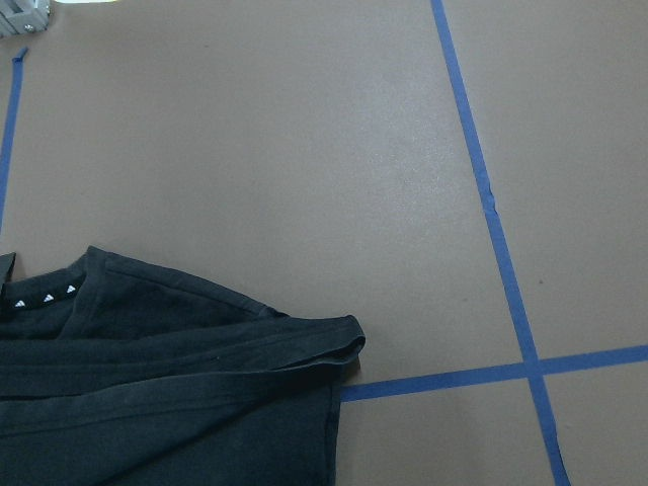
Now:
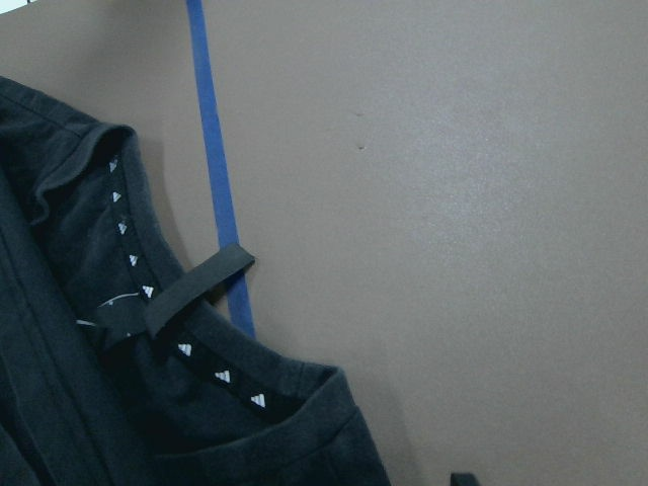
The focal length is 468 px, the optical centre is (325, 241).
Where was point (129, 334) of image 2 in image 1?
out of view
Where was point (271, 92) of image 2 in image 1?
[47, 145]
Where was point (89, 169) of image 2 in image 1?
out of view
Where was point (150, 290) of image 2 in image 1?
out of view
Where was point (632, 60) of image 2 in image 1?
[245, 165]
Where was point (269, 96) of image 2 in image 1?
[45, 148]
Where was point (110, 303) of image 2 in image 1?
out of view
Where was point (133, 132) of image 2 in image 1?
out of view
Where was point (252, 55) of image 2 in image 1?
[44, 115]
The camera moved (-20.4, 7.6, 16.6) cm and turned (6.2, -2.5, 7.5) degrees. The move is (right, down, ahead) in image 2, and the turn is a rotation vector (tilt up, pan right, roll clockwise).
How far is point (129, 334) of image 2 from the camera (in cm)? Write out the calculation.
Same point in image 1: out of view, so can't triangulate
Depth ~ 20.9 cm
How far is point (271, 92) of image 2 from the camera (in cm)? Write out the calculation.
Same point in image 1: (47, 145)
Lens distortion: small
With the camera's turn undone = (47, 145) rotated by (-6.2, 2.5, -7.5) degrees = (71, 233)
Disparity in x = 71 - 271 = -200 px
Pixels from centre = 71 - 325 = -254 px
Depth = (focal length * move right - pixels from centre * move ahead) / disparity = (468 * (-20.4) - (-254) * 16.6) / (-200) = (-9547.2 - (-4216.4)) / (-200) = -5330.8 / (-200) = 26.7 cm
